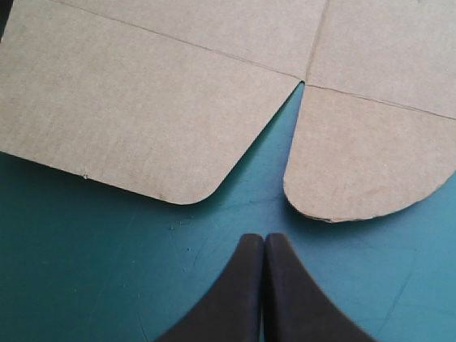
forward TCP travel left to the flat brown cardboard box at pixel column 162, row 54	6 in.
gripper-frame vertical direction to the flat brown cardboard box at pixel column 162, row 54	Up.
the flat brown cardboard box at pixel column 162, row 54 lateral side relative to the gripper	Left.
